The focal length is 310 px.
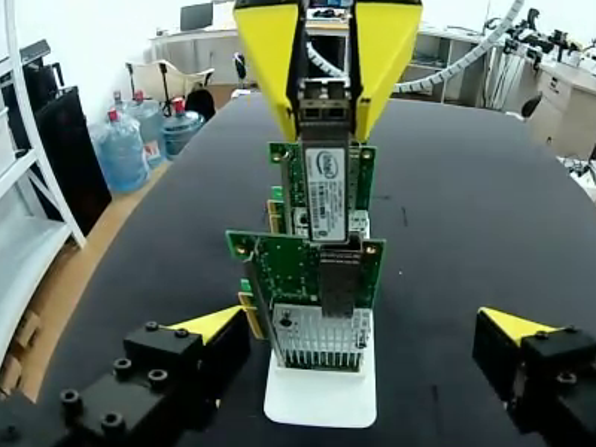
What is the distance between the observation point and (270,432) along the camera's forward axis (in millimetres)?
190

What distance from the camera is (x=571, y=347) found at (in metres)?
0.054

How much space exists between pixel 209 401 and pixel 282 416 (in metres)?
0.146

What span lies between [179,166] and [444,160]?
0.414 meters

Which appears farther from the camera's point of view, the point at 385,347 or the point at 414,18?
the point at 385,347

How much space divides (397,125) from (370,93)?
0.475 m

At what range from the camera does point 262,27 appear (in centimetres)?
11.8

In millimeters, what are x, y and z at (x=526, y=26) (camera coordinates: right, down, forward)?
(1539, -1390, 1425)

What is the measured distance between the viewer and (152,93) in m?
1.848

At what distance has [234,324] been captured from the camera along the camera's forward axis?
0.101 metres

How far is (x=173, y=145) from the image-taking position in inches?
61.89

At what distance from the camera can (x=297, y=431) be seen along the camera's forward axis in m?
0.190

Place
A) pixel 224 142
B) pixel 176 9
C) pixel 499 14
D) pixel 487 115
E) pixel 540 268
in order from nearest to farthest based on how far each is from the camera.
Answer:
1. pixel 540 268
2. pixel 224 142
3. pixel 487 115
4. pixel 499 14
5. pixel 176 9

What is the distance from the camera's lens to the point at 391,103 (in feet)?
2.025

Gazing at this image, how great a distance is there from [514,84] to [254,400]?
2.530 m

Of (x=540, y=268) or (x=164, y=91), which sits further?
(x=164, y=91)

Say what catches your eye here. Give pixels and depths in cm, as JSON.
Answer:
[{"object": "stand", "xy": [318, 394], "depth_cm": 20.8}]

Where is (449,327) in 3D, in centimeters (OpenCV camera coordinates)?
(12.8, 9.4, 24.1)
